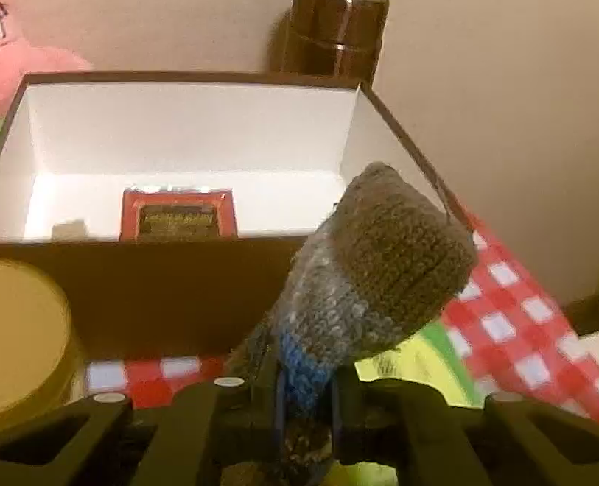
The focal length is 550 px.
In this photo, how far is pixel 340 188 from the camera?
60.0cm

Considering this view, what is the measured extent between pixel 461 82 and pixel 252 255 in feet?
2.118

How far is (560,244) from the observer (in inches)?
52.46

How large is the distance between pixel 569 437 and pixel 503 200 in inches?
43.37

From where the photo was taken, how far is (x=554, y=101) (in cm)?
96.9

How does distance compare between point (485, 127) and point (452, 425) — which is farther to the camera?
point (485, 127)

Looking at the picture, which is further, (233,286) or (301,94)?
(301,94)

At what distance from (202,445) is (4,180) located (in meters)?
0.386

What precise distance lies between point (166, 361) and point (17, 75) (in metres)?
0.306

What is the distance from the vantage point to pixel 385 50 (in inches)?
29.68

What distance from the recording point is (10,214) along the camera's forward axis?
0.407 meters

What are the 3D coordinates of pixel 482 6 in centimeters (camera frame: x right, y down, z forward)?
(28.2, -36.5, 76.4)

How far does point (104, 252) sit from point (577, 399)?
0.390 metres

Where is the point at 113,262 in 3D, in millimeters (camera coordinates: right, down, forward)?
(-110, 12, 314)

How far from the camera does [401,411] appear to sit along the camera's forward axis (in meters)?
0.091

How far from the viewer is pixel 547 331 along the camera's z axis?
0.476 m

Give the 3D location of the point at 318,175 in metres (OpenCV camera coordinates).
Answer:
(0.021, -0.075, 0.613)

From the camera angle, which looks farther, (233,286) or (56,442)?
(233,286)

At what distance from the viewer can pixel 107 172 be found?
54.6 cm

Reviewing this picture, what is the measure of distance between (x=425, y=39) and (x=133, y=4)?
427 millimetres

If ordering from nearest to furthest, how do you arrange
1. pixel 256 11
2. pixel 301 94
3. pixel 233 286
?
pixel 233 286, pixel 301 94, pixel 256 11

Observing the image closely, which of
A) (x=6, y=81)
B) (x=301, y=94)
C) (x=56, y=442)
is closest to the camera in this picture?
(x=56, y=442)

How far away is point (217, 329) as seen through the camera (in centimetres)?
38.0
